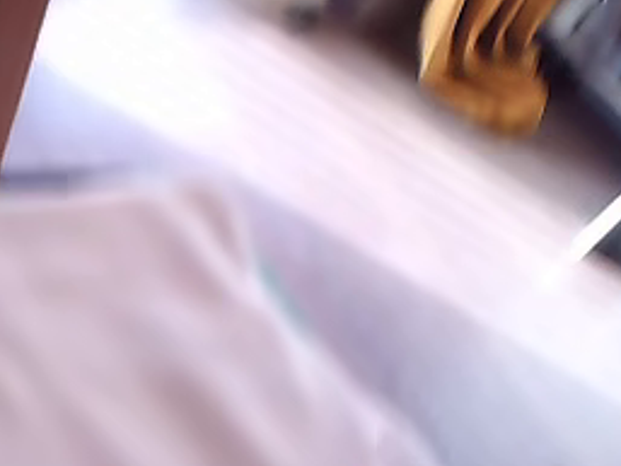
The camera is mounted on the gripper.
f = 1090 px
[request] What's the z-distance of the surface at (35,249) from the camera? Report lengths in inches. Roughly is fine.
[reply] 18
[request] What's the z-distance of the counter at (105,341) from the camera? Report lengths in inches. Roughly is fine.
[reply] 17
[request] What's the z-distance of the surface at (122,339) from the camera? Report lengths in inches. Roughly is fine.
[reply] 18
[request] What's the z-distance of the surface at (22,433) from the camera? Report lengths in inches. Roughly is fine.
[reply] 15
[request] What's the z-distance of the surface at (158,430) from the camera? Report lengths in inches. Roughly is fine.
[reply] 16
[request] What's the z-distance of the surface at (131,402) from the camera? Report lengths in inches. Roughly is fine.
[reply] 17
